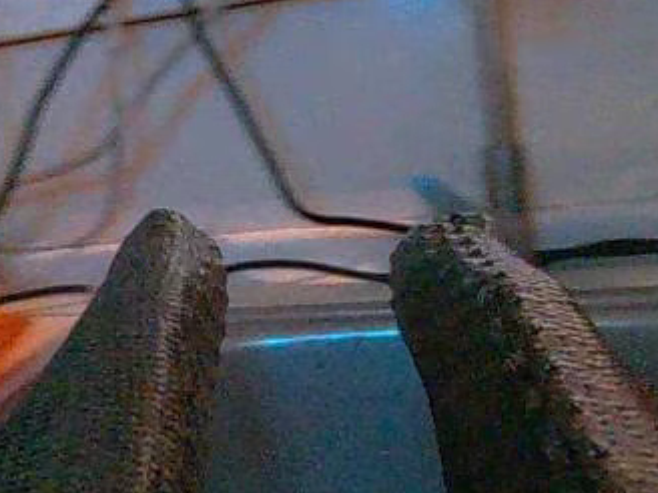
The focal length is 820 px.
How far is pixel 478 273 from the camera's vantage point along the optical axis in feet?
0.284

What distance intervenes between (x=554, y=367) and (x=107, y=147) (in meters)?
0.532

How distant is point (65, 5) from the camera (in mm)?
536

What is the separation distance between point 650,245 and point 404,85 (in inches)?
7.13

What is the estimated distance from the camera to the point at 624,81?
50.1cm

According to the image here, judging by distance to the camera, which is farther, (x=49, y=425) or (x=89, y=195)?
(x=89, y=195)

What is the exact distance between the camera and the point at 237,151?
553 mm

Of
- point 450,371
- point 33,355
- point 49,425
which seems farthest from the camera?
point 33,355

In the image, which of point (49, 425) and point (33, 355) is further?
point (33, 355)

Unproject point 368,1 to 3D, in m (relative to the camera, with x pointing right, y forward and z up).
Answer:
(0.025, 0.513, 0.159)

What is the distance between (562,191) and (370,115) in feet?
0.434

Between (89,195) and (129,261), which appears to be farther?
(89,195)

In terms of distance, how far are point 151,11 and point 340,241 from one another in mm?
202

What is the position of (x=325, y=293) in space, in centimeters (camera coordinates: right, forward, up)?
(-0.3, 53.2, -3.0)

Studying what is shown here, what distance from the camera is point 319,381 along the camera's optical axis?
0.477m

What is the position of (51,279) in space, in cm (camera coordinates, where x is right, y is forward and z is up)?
(-21.0, 59.6, -2.5)

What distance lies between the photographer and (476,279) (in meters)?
0.086

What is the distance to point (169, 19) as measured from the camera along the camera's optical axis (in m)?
0.533

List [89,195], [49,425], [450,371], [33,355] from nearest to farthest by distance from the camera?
[49,425] < [450,371] < [33,355] < [89,195]

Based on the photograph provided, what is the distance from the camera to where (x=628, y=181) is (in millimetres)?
519

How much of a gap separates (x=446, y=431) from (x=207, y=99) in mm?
480

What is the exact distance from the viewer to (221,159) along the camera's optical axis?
55.7 cm

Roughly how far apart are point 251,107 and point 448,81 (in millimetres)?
132
